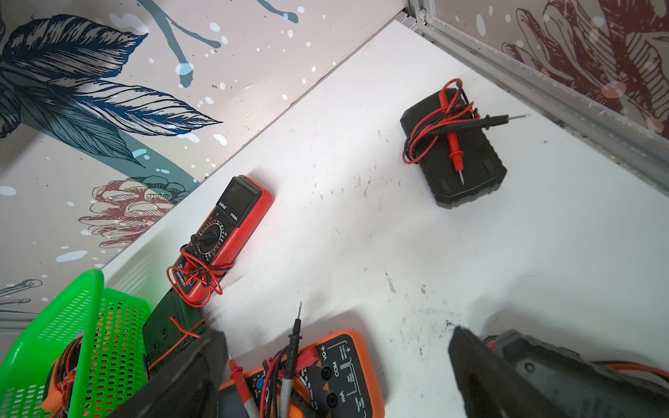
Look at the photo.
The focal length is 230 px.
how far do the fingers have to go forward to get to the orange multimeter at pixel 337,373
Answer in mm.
62mm.
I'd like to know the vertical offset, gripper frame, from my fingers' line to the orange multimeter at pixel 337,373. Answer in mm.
129mm down.
